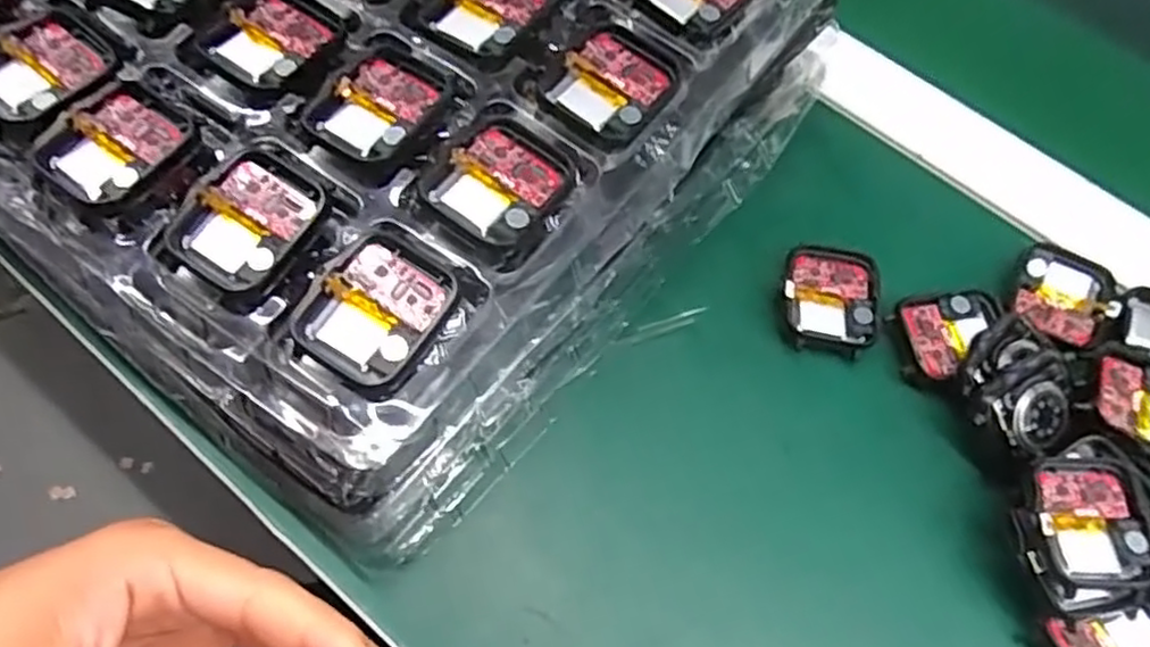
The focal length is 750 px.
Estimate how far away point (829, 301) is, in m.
0.30
